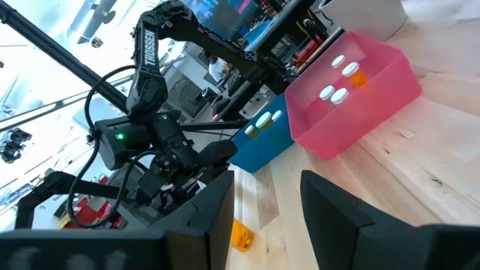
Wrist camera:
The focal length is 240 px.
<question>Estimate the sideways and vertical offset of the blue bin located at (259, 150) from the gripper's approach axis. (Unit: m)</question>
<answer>Shift 0.030 m to the right and 0.170 m down.</answer>
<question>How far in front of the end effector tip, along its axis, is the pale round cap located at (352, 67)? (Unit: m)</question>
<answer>0.315 m.</answer>
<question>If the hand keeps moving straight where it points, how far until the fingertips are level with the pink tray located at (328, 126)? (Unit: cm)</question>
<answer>Roughly 24.9 cm.</answer>
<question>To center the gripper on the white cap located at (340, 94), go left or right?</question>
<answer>Right, as far as I can tell.</answer>
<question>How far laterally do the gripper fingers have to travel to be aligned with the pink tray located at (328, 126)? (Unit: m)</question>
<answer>Best guess: 0.122 m to the right.</answer>
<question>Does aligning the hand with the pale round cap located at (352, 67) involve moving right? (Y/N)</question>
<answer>Y</answer>
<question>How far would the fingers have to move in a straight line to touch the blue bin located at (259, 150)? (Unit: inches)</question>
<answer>The gap is 17.4 in.</answer>
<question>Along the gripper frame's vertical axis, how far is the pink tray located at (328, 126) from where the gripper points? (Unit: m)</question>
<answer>It's 0.060 m down.</answer>
